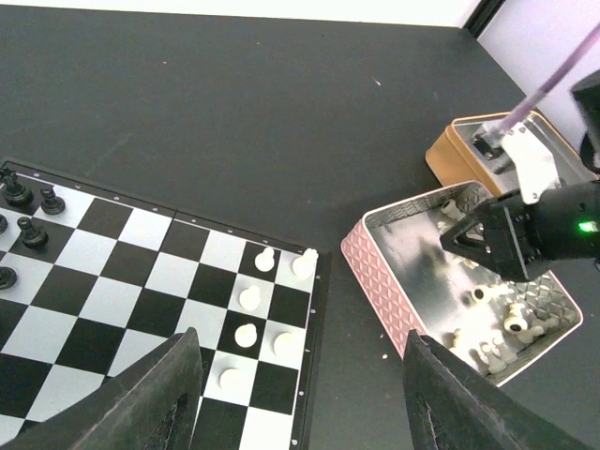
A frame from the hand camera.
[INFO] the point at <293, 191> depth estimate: 38.0 cm.
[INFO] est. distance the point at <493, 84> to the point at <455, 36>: 13.7 cm.
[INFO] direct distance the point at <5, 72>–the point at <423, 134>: 47.5 cm.
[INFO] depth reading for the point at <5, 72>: 35.3 cm.
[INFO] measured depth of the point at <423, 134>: 49.7 cm.
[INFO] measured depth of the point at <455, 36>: 69.5 cm.
